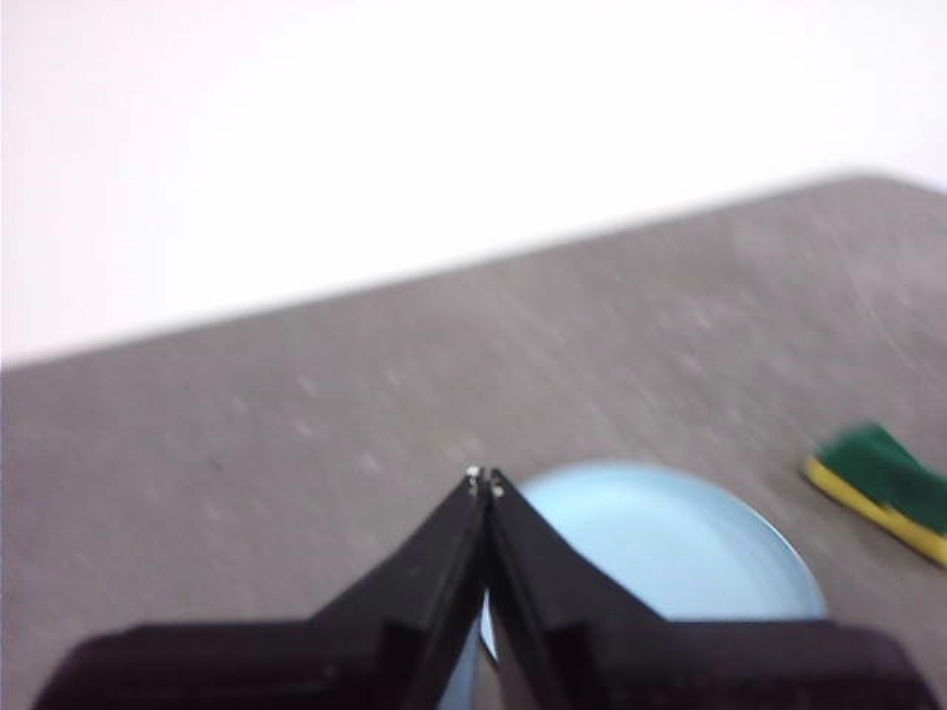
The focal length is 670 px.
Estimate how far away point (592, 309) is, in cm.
75.3
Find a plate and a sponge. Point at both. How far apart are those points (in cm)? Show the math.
Plate: at (666, 555), depth ≈ 44.1 cm
Sponge: at (884, 485), depth ≈ 45.7 cm
Gap across the image ≈ 15.7 cm
Depth gap = 45.7 − 44.1 = 1.6 cm
Straight-line distance = √(gap across the image² + depth gap²) = √(15.7² + 1.6²) = 15.8 cm
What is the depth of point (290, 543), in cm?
47.5
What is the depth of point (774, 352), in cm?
65.7
